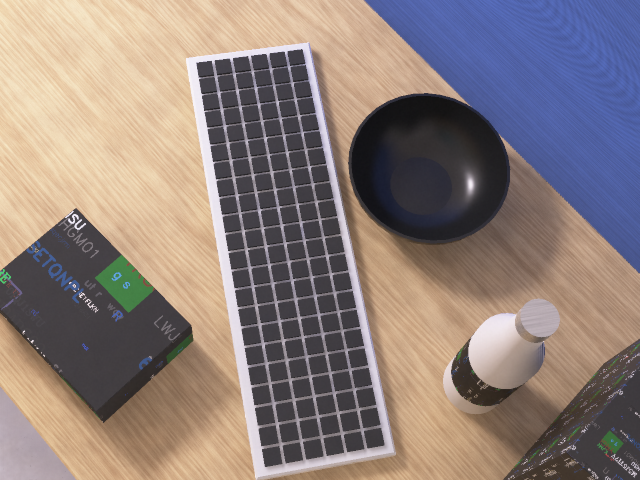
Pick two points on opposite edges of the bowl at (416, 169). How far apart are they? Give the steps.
Physical size ~ 15.6 cm
Opposite edges: (349, 169), (509, 169)
Apparent size = 509 - 349 = 160 px
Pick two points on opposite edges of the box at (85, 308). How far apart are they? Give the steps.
Physical size ~ 16.4 cm
Opposite edges: (28, 247), (151, 378)
Apparent size = sqrt((151 - 28)**2 + (378 - 247)**2) = 180 px
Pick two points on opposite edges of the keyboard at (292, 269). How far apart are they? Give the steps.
Physical size ~ 43.2 cm
Opposite edges: (256, 49), (325, 467)
Apparent size = sqrt((325 - 256)**2 + (467 - 49)**2) = 424 px
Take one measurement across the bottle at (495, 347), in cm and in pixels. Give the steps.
Physical size ~ 5.7 cm
Opposite edges: (477, 329), (527, 379)
Apparent size = sqrt((527 - 477)**2 + (379 - 329)**2) = 71 px
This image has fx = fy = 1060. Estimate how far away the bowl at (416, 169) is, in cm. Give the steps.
Depth = focal length * physical size / apparent size = 1060 * 15.6 / 160 = 103.3 cm
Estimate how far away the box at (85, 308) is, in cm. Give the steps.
Depth = focal length * physical size / apparent size = 1060 * 16.4 / 180 = 96.6 cm
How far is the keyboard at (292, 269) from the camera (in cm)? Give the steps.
Depth = focal length * physical size / apparent size = 1060 * 43.2 / 424 = 108.0 cm
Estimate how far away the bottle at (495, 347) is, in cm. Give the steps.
Depth = focal length * physical size / apparent size = 1060 * 5.7 / 71 = 85.1 cm
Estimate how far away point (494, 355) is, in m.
0.857
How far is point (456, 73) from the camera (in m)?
1.395
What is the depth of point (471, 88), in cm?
138.9
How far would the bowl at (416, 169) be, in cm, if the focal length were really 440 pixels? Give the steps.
Depth = focal length * physical size / apparent size = 440 * 15.6 / 160 = 42.9 cm
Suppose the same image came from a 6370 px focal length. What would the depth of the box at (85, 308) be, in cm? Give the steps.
Depth = focal length * physical size / apparent size = 6370 * 16.4 / 180 = 580.4 cm
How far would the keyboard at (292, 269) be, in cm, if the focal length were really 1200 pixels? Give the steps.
Depth = focal length * physical size / apparent size = 1200 * 43.2 / 424 = 122.3 cm
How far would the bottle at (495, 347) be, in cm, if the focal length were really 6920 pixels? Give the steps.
Depth = focal length * physical size / apparent size = 6920 * 5.7 / 71 = 555.5 cm
